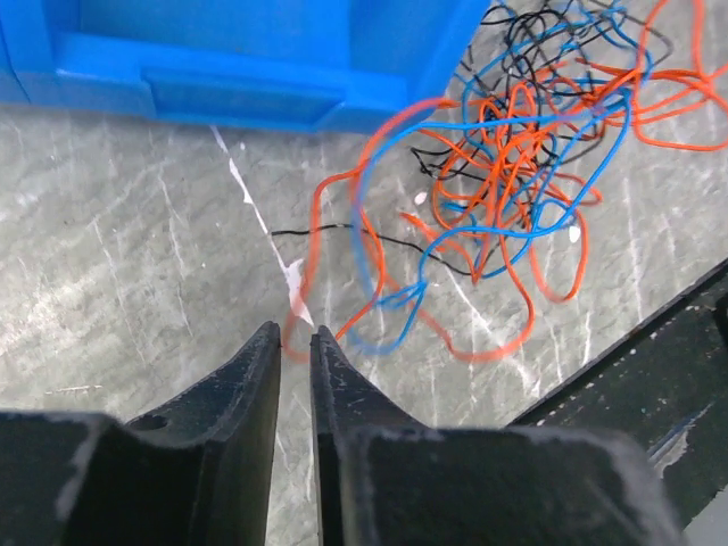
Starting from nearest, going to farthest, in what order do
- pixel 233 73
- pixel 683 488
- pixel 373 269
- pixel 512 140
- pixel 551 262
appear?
pixel 233 73 < pixel 373 269 < pixel 512 140 < pixel 551 262 < pixel 683 488

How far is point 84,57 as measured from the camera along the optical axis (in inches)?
5.98

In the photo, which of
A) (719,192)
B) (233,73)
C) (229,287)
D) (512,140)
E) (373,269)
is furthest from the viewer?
(719,192)

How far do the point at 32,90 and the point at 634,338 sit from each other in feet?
1.13

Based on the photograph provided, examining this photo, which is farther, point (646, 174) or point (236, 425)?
point (646, 174)

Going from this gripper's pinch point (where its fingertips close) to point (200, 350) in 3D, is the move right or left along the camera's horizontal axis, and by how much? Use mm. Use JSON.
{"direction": "left", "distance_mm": 52}

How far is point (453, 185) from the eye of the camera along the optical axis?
0.900 ft

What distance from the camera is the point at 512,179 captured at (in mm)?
276

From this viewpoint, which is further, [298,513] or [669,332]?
[669,332]

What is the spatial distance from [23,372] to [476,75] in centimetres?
27.2

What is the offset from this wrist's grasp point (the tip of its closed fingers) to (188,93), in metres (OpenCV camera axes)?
(-0.044, -0.085, 0.028)

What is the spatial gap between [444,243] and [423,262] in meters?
0.02

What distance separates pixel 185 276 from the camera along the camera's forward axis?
213 millimetres

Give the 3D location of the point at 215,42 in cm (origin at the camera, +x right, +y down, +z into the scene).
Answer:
(-6.9, -10.7, 22.3)

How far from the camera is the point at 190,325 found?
8.38 inches

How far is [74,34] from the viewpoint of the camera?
0.15m

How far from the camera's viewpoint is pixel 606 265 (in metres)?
0.32

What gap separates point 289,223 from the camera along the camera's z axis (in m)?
0.23

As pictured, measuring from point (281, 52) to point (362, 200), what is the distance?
82 mm

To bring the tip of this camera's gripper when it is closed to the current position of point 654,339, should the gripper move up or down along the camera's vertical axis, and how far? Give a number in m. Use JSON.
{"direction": "down", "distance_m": 0.024}

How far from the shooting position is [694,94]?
1.190 ft

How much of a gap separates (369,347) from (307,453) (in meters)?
0.06

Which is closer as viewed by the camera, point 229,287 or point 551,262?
point 229,287

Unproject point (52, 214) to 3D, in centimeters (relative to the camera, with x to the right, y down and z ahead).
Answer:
(-13.0, -2.4, 19.2)

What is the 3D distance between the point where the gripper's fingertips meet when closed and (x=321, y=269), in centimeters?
9.4

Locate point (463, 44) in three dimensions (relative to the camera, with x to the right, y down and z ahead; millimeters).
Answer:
(35, -82, 181)

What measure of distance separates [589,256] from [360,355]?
0.533 feet
